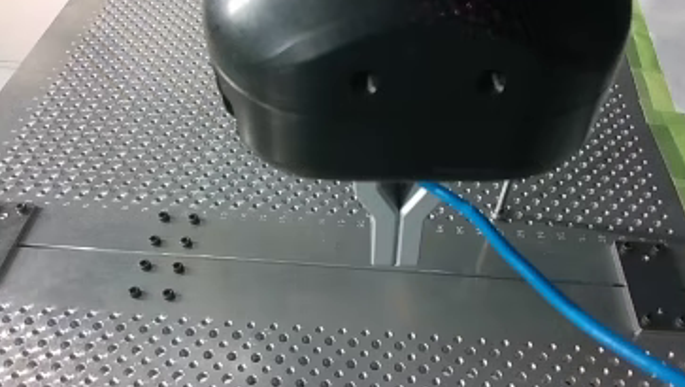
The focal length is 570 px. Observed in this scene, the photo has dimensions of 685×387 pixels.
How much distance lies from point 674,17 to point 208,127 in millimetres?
700

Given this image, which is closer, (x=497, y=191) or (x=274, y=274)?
(x=274, y=274)

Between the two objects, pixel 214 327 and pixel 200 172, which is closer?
pixel 214 327

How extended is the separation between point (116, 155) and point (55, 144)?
73 millimetres

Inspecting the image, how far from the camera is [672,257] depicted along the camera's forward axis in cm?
54.8

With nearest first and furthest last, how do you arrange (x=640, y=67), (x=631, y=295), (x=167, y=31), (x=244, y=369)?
(x=244, y=369)
(x=631, y=295)
(x=640, y=67)
(x=167, y=31)

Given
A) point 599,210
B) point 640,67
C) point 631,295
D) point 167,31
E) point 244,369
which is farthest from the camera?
point 167,31

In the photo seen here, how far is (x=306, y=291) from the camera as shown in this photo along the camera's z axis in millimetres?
519

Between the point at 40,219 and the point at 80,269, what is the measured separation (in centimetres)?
8.2

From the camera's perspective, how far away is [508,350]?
479 millimetres

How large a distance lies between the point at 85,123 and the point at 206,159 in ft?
0.518

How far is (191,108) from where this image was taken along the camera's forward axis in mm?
700

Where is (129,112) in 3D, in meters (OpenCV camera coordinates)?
(-0.252, -0.096, 0.693)

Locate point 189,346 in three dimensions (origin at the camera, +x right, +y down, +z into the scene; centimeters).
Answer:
(-12.9, 12.9, 48.1)

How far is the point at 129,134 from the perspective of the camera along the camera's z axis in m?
0.666

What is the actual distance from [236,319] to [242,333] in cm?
1.5

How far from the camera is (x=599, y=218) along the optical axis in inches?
22.96

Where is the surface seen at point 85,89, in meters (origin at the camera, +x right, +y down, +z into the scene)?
(-0.316, -0.127, 0.723)

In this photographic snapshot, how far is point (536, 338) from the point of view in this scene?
0.488 metres

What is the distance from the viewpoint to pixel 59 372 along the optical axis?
46.4cm

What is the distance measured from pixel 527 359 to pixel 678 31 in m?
0.617

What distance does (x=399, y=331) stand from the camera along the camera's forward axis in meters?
0.492
